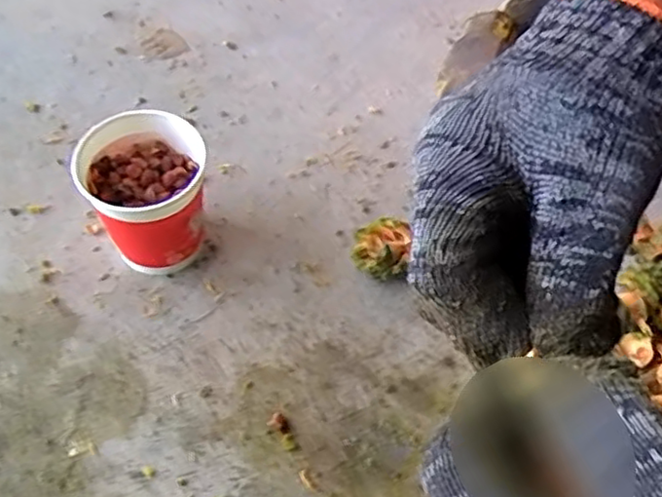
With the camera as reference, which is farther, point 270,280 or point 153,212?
point 270,280

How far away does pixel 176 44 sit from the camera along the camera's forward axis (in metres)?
0.537

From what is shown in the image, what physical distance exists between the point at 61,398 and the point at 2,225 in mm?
131

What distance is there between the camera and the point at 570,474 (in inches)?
6.90

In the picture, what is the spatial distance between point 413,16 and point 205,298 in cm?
31.2

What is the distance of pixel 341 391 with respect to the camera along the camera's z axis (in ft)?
1.297

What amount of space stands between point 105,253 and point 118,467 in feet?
0.454

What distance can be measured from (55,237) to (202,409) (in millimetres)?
155

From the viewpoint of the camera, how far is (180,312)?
41.6 cm

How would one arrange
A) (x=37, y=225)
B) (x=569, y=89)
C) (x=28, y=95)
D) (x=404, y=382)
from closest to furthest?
(x=569, y=89) < (x=404, y=382) < (x=37, y=225) < (x=28, y=95)

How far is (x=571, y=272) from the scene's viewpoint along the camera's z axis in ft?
0.690

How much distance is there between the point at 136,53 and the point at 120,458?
316 mm

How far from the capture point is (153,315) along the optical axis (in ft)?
1.355

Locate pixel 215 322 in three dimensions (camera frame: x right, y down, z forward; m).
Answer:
(-0.071, 0.045, 0.415)

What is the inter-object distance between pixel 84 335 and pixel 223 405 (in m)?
0.095

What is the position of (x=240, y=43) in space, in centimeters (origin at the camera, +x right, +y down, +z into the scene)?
(-7.2, -16.4, 54.2)

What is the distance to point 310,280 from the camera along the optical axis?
0.434m

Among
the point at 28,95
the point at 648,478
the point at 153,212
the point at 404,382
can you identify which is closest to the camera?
the point at 648,478

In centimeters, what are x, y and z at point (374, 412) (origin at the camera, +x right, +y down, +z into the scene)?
(2.5, 9.4, 38.9)

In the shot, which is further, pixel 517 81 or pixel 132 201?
pixel 132 201

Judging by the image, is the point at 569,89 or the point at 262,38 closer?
the point at 569,89

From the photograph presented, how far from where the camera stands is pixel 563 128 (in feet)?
0.701

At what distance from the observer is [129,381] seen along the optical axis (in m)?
0.390
